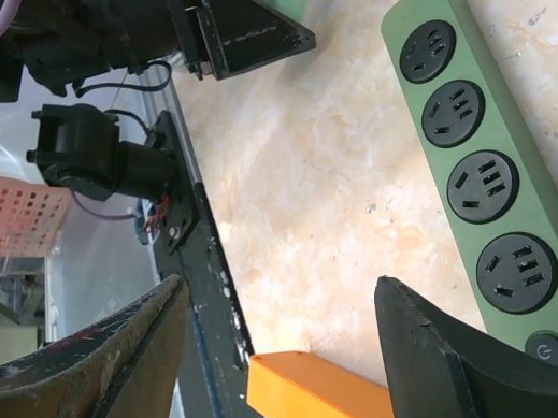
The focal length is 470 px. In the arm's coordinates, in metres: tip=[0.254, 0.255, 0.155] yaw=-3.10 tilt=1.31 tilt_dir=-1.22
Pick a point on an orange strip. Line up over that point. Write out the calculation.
Orange strip: pixel (326, 405)
Where the gripper would land: (494, 313)
Error right in the image ≈ -0.074 m
Error up in the image ≈ -0.046 m
Image right, in the arm's axes = (cos(yaw), sin(yaw)) = (cos(-3.10), sin(-3.10)) = (-0.999, -0.042)
Image up, in the arm's axes = (-sin(yaw), cos(yaw)) = (0.042, -0.999)
Move = error right × image right + error up × image up = -0.074 × (-0.999, -0.042) + (-0.046) × (0.042, -0.999) = (0.072, 0.049) m
Target = tip + move = (0.254, 0.255) + (0.072, 0.049) = (0.326, 0.304) m
Distance to move = √(0.072² + 0.049²) = 0.087 m
Lined up before the move (within 0.02 m)? 0.087 ≥ 0.02, so no
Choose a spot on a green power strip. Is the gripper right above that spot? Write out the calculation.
Green power strip: pixel (548, 314)
Where the gripper would land: (494, 313)
Error right in the image ≈ 0.038 m
Error up in the image ≈ -0.005 m
Image right, in the arm's axes = (cos(yaw), sin(yaw)) = (cos(-3.10), sin(-3.10)) = (-0.999, -0.042)
Image up, in the arm's axes = (-sin(yaw), cos(yaw)) = (0.042, -0.999)
Move = error right × image right + error up × image up = 0.038 × (-0.999, -0.042) + (-0.005) × (0.042, -0.999) = (-0.038, 0.003) m
Target = tip + move = (0.254, 0.255) + (-0.038, 0.003) = (0.216, 0.258) m
Distance to move = √((-0.038)² + 0.003²) = 0.038 m
Lined up (within 0.02 m)? 0.038 ≥ 0.02, so no
